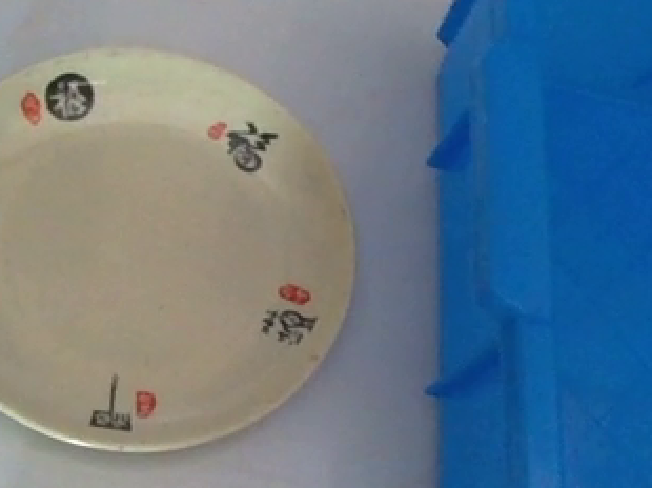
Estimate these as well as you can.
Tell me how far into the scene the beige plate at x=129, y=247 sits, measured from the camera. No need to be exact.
12 in
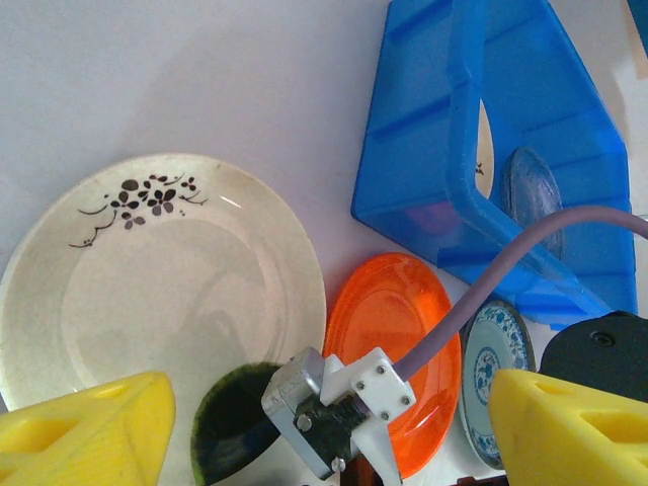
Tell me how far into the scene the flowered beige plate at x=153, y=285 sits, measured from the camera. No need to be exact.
7 in
